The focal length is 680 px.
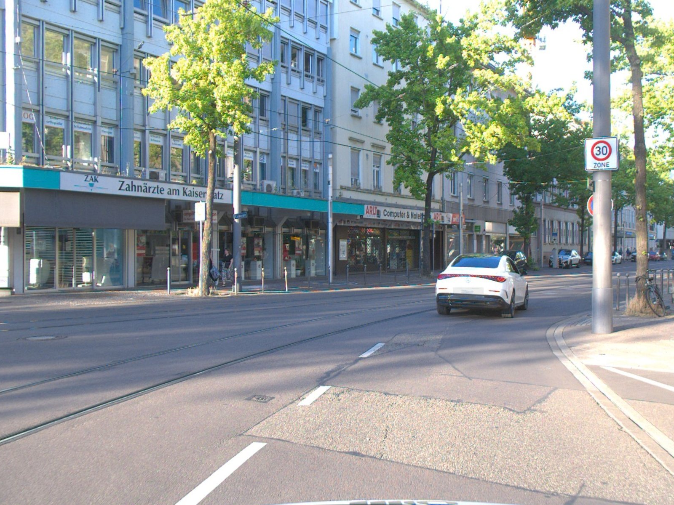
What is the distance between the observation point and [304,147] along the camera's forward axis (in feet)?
125

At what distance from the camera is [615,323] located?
13878 mm

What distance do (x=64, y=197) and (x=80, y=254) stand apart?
6175 millimetres

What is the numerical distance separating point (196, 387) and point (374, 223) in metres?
35.5

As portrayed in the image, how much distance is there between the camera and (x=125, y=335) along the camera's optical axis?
484 inches

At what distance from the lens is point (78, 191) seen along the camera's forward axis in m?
22.8

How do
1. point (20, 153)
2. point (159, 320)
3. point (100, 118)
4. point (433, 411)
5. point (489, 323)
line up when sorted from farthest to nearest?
point (100, 118)
point (20, 153)
point (159, 320)
point (489, 323)
point (433, 411)

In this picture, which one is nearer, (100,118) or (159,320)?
(159,320)

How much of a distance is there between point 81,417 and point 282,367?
3144mm

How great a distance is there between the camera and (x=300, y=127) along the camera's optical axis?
37.4m

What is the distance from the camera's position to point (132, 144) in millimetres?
27495

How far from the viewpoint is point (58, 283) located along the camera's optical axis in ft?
82.0

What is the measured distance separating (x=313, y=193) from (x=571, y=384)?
102 ft

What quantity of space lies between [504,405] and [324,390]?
1983 mm

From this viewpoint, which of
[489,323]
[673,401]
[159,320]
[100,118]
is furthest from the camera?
[100,118]

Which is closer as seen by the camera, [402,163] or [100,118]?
[100,118]

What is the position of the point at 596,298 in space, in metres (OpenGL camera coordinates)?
(8.57, -1.46, -22.12)

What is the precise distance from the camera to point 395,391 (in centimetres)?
755

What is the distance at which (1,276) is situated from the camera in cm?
2297

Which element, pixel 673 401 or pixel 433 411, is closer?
pixel 433 411

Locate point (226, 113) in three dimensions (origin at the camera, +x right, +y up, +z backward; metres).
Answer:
(-3.96, 4.77, -24.69)

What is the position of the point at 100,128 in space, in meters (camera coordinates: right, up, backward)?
(-9.16, 4.61, -26.79)

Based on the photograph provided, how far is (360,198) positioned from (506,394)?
113 feet
